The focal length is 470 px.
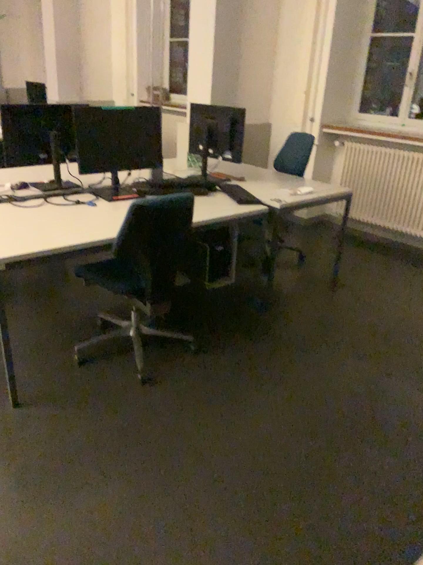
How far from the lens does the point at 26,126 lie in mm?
2768

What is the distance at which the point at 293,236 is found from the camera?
4637mm

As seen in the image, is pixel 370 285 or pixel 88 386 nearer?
pixel 88 386

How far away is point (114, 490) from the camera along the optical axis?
5.77 ft

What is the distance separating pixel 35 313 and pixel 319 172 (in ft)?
10.5

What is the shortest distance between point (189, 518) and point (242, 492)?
0.23 meters

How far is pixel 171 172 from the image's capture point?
3543 millimetres

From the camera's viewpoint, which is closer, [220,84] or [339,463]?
[339,463]

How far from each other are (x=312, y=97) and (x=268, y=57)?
0.59m

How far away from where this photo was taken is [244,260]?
3.45 meters

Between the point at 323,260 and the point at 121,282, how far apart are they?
2.17 metres

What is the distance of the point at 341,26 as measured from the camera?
173 inches

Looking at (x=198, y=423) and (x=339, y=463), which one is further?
(x=198, y=423)

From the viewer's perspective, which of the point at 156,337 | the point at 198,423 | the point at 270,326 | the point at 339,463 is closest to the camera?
the point at 339,463

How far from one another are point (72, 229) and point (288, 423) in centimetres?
137

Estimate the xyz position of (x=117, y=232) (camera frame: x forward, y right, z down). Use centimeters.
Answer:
(220, -44, -21)

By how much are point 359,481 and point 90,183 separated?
2.33 metres

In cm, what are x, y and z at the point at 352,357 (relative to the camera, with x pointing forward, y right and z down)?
(269, 82, 47)

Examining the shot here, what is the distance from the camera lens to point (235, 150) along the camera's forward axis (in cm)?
337

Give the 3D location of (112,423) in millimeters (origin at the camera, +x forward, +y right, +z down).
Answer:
(2086, -438, 656)

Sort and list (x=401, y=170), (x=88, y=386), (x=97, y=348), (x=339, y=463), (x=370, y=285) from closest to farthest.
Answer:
(x=339, y=463) < (x=88, y=386) < (x=97, y=348) < (x=370, y=285) < (x=401, y=170)

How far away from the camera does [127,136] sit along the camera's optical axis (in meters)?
2.75

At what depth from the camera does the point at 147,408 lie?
7.21 ft
